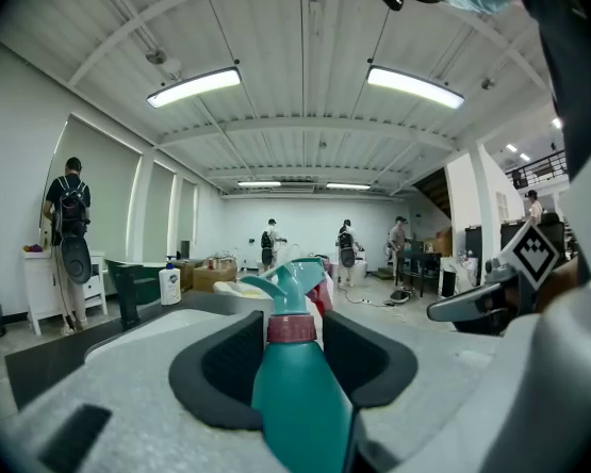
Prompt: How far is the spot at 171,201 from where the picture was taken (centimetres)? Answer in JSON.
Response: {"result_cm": 311.2}

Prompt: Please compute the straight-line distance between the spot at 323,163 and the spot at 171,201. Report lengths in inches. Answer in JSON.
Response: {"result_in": 144.3}

